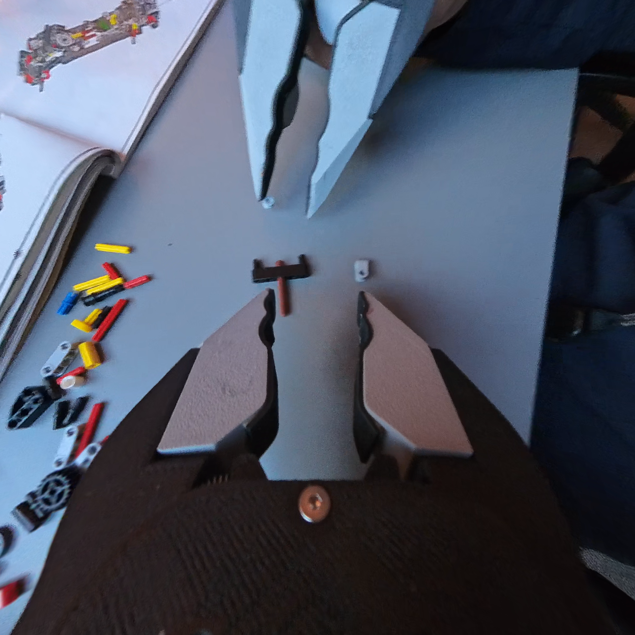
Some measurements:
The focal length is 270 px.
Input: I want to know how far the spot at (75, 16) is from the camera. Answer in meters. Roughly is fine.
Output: 0.25
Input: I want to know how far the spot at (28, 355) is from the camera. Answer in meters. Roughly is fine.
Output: 0.17
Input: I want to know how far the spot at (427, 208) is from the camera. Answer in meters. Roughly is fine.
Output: 0.20
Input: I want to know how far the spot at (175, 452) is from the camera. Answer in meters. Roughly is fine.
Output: 0.06
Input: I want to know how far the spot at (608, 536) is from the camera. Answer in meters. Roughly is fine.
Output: 0.23
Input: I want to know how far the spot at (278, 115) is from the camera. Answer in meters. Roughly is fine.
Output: 0.15
